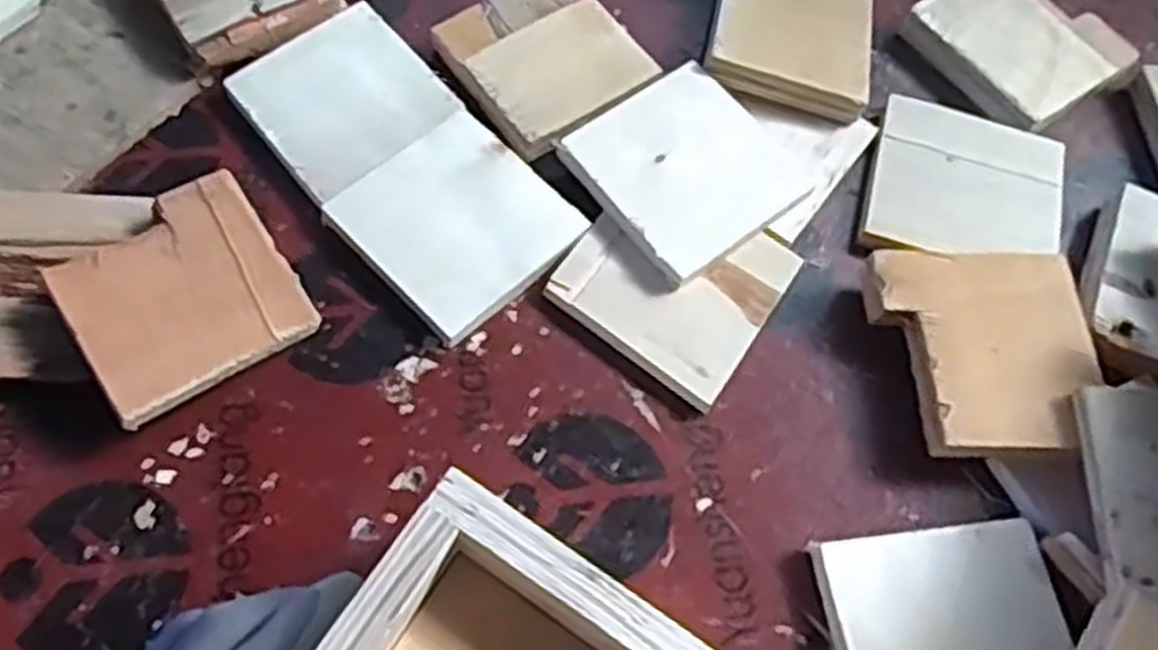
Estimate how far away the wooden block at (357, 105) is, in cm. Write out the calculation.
Opposite edges: (270, 148), (411, 48)
Physical span ≈ 8.8 cm
Span in pixels = √((411 − 270)² + (148 − 48)²) = 173 px
Focal length ≈ 950 px
Depth = focal length × physical span ÷ span in pixels = 950 × 8.8 ÷ 173 = 48.3 cm
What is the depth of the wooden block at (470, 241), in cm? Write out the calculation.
Opposite edges: (391, 157), (523, 292)
Physical span ≈ 9.0 cm
Span in pixels = √((523 − 391)² + (292 − 157)²) = 189 px
Depth = focal length × physical span ÷ span in pixels = 950 × 9.0 ÷ 189 = 45.2 cm
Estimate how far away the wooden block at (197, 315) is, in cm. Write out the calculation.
Opposite edges: (80, 356), (275, 245)
Physical span ≈ 9.6 cm
Span in pixels = √((275 − 80)² + (356 − 245)²) = 224 px
Depth = focal length × physical span ÷ span in pixels = 950 × 9.6 ÷ 224 = 40.7 cm
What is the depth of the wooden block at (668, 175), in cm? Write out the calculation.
Opposite edges: (627, 97), (747, 240)
Physical span ≈ 9.1 cm
Span in pixels = √((747 − 627)² + (240 − 97)²) = 187 px
Depth = focal length × physical span ÷ span in pixels = 950 × 9.1 ÷ 187 = 46.2 cm
